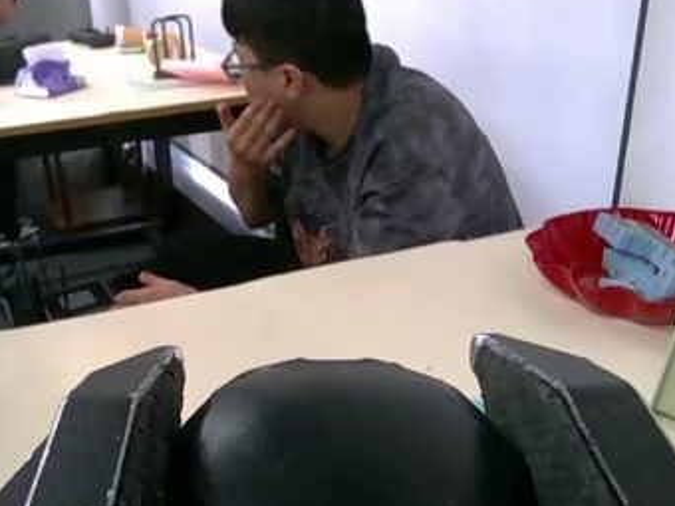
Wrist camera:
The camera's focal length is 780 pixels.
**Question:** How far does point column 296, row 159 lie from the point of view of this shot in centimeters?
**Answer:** about 127.3 cm

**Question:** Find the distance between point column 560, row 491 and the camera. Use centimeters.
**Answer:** about 7.5 cm

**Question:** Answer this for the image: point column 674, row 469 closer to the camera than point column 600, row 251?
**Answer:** yes

